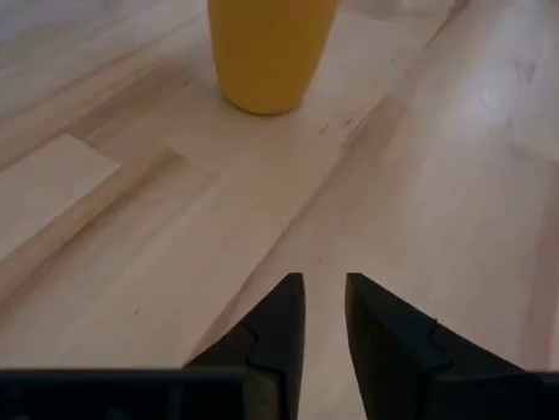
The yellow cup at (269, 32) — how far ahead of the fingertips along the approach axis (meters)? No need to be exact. 0.13m.
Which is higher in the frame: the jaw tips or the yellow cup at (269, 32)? The yellow cup at (269, 32).
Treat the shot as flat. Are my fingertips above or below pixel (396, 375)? Above.
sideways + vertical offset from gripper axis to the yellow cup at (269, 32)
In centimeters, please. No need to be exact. Left: 2cm, then up: 8cm.
